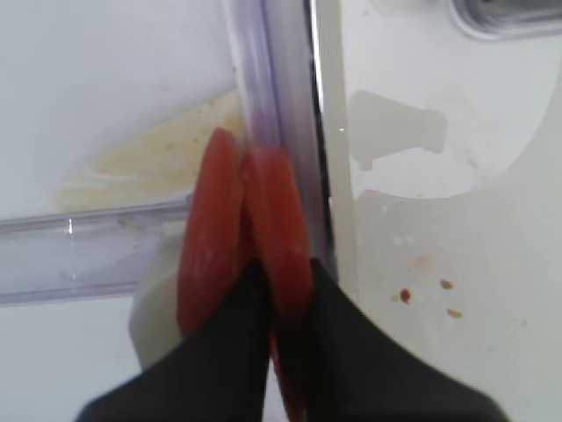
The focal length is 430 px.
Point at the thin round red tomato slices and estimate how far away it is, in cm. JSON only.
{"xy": [279, 224], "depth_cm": 9.4}
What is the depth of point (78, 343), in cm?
17.8
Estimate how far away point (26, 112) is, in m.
0.14
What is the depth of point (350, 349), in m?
0.07
